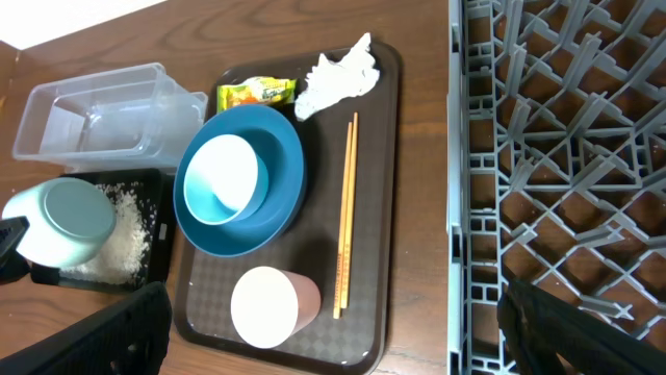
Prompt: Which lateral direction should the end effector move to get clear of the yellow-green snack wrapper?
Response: right

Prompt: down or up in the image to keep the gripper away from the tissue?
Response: down

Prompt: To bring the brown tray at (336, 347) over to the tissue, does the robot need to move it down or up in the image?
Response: up

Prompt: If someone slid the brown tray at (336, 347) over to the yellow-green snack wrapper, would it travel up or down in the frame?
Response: up

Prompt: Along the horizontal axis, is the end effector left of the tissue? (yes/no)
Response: Yes.

